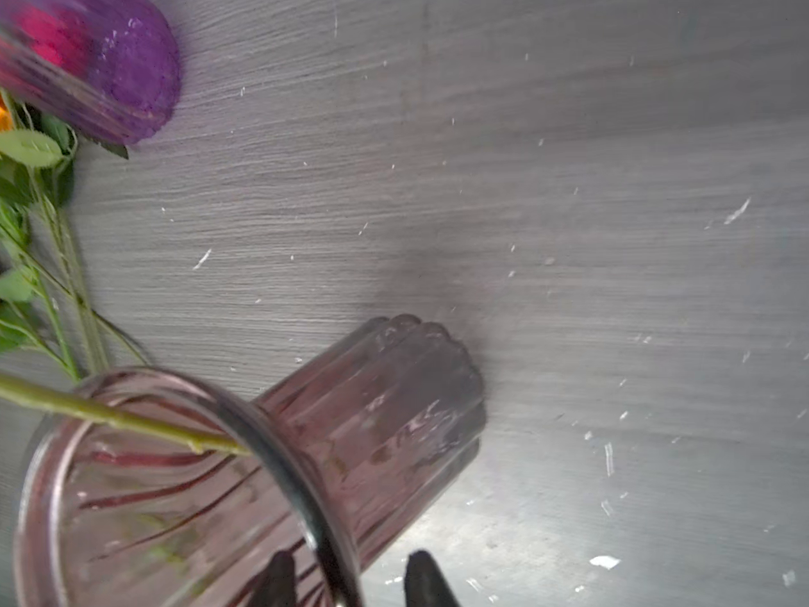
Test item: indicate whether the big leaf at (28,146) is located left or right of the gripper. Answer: left
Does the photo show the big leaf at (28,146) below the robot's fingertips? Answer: no
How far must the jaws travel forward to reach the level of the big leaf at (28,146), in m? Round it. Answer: about 0.33 m
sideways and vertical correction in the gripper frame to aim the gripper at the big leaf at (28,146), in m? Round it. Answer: left: 0.29 m, then up: 0.05 m
